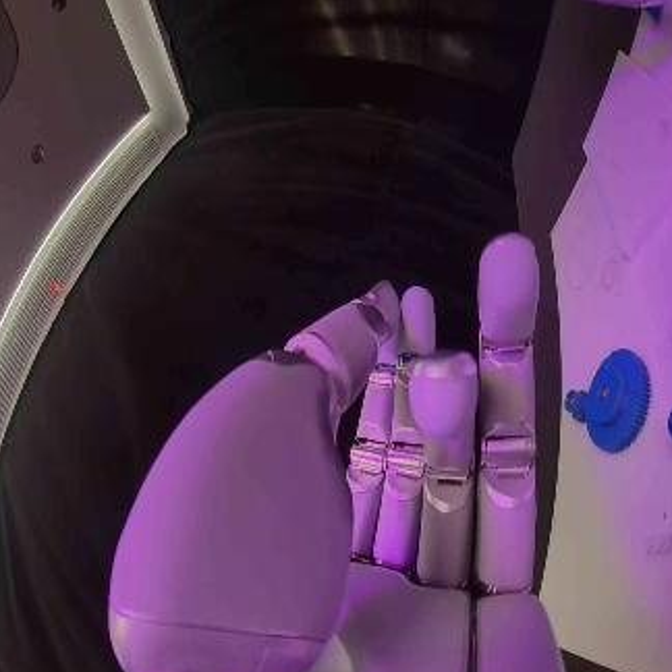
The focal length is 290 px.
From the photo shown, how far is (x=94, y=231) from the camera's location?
1013 mm

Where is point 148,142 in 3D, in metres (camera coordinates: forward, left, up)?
(1.175, 0.935, 0.847)

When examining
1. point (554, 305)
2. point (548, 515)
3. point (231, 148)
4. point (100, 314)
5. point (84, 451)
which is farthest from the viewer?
point (231, 148)

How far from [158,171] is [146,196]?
0.161 metres

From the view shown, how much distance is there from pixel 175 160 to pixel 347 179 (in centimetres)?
91.1

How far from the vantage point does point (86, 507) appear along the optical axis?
1.765ft

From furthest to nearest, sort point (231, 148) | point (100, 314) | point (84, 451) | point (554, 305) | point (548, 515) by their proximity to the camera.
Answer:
point (231, 148)
point (100, 314)
point (84, 451)
point (554, 305)
point (548, 515)

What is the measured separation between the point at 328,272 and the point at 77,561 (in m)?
0.968

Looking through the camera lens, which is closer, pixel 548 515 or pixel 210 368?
pixel 548 515

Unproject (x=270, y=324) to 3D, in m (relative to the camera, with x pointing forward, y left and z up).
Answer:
(0.710, 0.164, 0.025)

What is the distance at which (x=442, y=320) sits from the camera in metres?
0.659

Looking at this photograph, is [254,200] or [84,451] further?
[254,200]

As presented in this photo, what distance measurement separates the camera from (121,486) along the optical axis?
56.3 centimetres

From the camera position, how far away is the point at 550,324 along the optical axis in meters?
0.291

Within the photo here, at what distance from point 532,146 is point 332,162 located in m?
0.676

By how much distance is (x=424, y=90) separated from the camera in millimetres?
876

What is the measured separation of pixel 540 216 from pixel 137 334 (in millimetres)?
1010

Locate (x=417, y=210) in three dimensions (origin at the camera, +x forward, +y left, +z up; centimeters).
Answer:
(80.7, -24.0, 30.1)

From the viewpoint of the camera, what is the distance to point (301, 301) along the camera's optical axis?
727 millimetres

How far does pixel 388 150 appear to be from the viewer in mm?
933

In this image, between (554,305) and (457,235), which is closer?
(554,305)

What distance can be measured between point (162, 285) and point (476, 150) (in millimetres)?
1137

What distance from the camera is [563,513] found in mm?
188
